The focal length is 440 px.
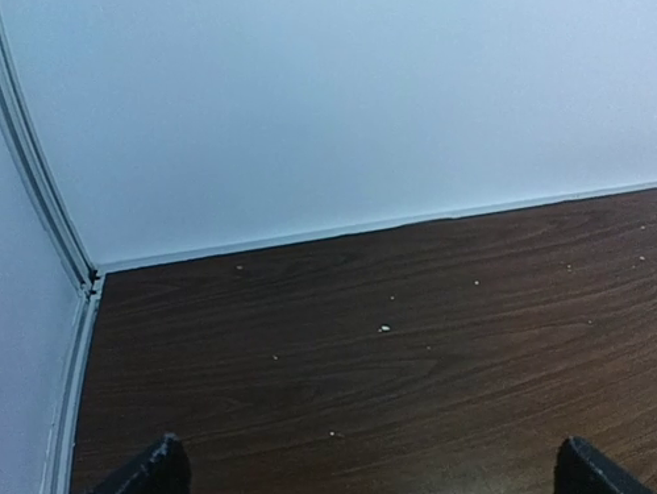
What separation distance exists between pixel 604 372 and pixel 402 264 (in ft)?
0.947

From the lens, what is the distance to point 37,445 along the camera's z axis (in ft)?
1.231

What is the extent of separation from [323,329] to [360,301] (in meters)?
0.061

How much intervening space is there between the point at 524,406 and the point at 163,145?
1.682ft

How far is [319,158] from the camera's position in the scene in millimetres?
575

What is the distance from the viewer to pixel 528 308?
0.495 metres

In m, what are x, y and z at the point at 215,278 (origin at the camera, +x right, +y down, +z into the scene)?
(-0.150, 0.042, 0.573)

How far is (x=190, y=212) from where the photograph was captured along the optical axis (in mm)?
591

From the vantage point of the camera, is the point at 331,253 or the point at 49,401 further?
the point at 331,253

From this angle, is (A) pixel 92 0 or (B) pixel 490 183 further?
(B) pixel 490 183

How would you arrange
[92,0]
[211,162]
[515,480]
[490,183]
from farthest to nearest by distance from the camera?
[490,183] → [211,162] → [92,0] → [515,480]

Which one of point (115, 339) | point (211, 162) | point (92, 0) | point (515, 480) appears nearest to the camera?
point (515, 480)

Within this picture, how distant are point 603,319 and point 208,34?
0.581 m

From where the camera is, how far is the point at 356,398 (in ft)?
1.398

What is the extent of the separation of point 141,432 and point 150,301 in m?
0.191

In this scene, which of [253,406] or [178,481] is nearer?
[178,481]

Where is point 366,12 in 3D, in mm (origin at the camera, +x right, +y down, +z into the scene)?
(40, -272, 465)

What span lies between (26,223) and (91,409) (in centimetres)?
23.8

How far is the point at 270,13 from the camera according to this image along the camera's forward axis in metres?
0.450

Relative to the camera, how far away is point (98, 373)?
0.459 meters

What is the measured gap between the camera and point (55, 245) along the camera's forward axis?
53.3 centimetres

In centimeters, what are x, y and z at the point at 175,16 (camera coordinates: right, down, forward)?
(-17.5, -25.4, 43.1)

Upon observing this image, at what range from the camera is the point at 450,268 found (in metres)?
0.561
